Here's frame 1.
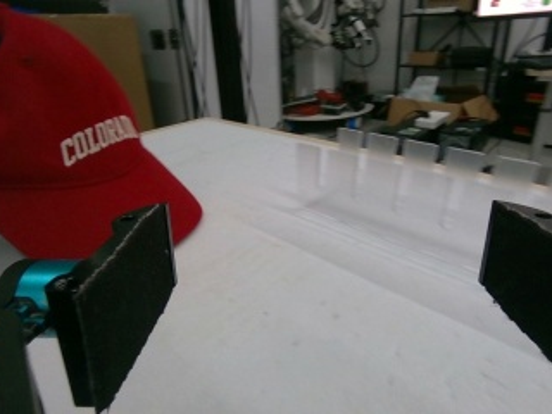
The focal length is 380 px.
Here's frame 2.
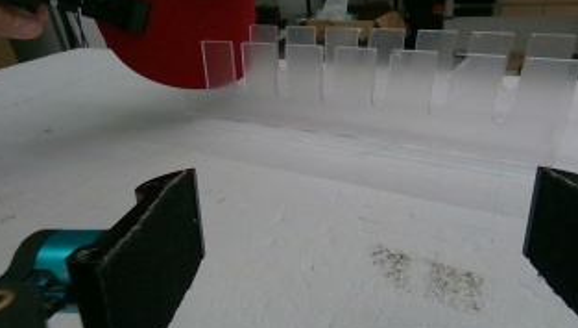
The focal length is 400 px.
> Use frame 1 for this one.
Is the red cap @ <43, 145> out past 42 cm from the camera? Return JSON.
{"estimate": false}
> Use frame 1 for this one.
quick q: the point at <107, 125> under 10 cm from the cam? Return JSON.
{"estimate": false}
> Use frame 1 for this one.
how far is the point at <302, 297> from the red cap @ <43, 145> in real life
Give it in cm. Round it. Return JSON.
{"estimate_cm": 22}
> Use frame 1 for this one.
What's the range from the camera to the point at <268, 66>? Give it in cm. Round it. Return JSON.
{"estimate_cm": 245}
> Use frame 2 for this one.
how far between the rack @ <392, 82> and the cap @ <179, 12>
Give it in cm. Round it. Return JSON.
{"estimate_cm": 16}
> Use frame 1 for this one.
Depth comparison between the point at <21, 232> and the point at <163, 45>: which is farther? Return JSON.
{"estimate": "point at <163, 45>"}
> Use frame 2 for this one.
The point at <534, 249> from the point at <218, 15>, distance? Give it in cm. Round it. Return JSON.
{"estimate_cm": 28}
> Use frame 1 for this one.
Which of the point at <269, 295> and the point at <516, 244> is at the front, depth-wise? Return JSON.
{"estimate": "point at <516, 244>"}
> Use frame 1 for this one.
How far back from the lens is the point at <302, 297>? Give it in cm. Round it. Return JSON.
{"estimate_cm": 25}
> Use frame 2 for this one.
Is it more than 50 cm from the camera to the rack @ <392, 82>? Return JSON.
{"estimate": false}
